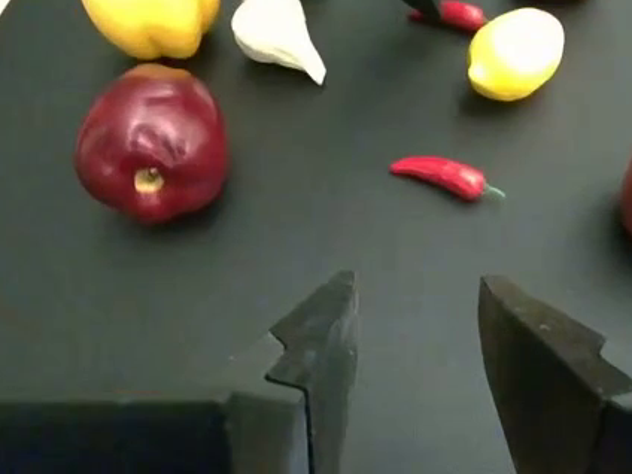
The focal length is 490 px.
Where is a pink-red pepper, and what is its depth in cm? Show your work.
Location: (459, 178)
Opposite edges: (402, 159), (504, 195)
Size in pixels = sqrt((504 - 402)^2 + (195 - 159)^2) = 108 px
Actual size ≈ 6.0 cm
Distance from the camera = focal length * actual size / size in pixels = 490 * 6.0 / 108 = 27.2 cm
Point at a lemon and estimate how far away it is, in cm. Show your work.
Location: (516, 49)
Opposite edges: (468, 54), (561, 54)
Size in pixels = 561 - 468 = 93 px
Actual size ≈ 5.5 cm
Distance from the camera = focal length * actual size / size in pixels = 490 * 5.5 / 93 = 29.0 cm
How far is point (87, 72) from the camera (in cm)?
32.8
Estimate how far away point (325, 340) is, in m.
0.072
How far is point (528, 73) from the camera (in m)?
0.279
